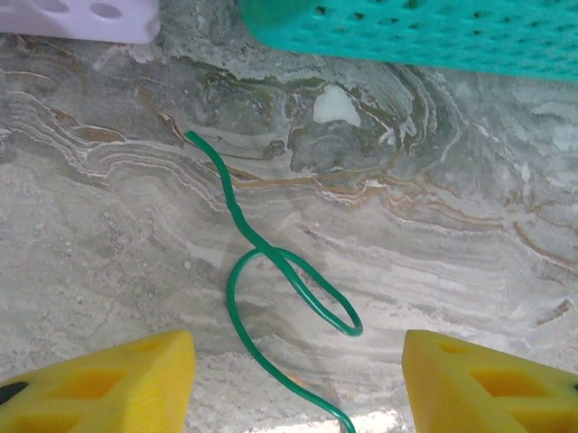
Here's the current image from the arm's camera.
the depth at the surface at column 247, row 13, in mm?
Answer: That's 129 mm.
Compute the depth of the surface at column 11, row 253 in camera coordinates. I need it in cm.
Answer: 11.8 cm or so.
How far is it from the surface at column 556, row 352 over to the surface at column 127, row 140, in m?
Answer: My estimate is 0.218 m.
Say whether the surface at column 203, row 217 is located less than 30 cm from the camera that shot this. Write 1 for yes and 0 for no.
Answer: 1
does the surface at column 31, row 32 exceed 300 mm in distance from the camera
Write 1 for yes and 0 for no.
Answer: 0
